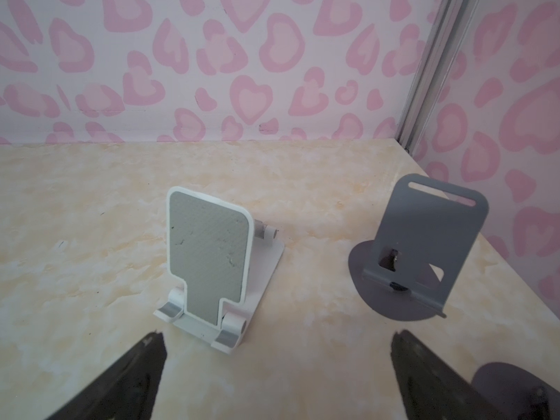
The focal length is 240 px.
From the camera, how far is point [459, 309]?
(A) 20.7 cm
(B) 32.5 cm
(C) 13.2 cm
A
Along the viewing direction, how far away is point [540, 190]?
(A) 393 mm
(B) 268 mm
B
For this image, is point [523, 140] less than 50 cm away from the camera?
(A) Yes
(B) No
A
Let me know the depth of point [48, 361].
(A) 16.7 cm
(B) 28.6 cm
A
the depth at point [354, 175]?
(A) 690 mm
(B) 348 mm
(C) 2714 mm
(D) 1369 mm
B
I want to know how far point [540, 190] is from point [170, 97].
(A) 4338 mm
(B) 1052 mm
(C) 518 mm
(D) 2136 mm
C
